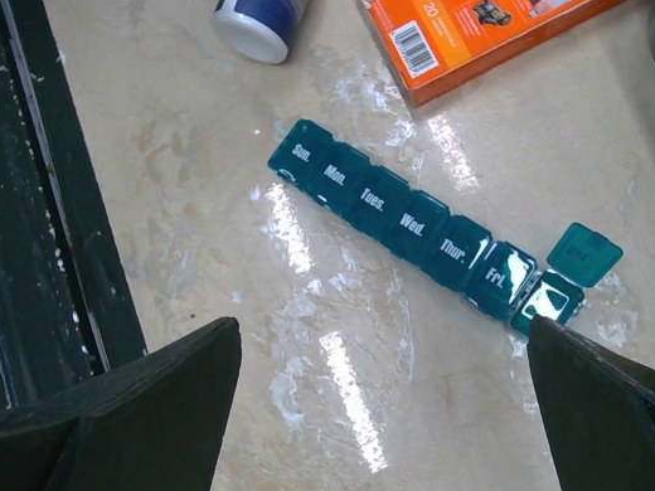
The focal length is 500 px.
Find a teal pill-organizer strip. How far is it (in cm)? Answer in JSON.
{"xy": [455, 248], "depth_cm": 28.1}
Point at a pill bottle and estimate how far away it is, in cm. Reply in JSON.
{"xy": [261, 5], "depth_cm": 30.1}
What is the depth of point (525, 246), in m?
0.298
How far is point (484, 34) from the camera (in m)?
0.296
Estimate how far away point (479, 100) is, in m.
0.317
